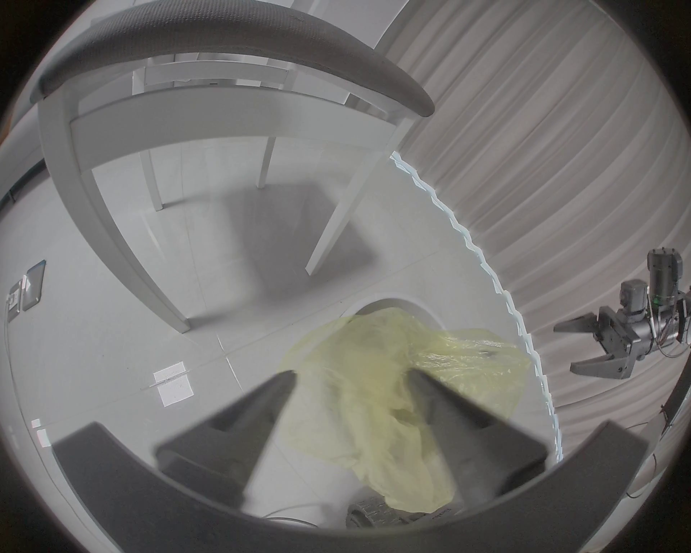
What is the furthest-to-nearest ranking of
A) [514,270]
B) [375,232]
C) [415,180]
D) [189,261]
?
[415,180]
[514,270]
[375,232]
[189,261]

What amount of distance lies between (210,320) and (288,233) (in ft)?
1.054

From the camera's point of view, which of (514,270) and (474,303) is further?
(514,270)

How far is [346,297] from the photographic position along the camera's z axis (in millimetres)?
517

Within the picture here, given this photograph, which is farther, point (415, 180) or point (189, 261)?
point (415, 180)

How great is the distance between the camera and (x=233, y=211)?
487 millimetres

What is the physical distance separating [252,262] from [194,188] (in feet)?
1.151

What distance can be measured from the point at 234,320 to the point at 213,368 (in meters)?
0.109

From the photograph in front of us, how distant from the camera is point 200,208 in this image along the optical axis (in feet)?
1.444

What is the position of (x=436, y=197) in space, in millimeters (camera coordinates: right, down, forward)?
(694, -623, 1278)

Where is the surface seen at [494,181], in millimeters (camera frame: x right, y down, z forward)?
(979, -637, 938)

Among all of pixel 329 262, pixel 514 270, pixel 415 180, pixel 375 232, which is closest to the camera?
pixel 329 262

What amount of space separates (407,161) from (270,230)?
1.383 meters

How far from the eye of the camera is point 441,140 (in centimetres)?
109.7

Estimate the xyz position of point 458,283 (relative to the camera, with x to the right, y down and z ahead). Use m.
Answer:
(0.556, 0.025, 0.842)

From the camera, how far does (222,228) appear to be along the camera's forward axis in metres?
0.448

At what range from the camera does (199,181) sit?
1.568 ft

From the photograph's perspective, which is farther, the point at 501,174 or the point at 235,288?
the point at 501,174

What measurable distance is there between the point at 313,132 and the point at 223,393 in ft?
1.437

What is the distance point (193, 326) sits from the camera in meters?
0.314

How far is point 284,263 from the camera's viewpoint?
483mm

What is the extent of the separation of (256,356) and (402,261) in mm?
589

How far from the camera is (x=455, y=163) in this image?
1.105 metres
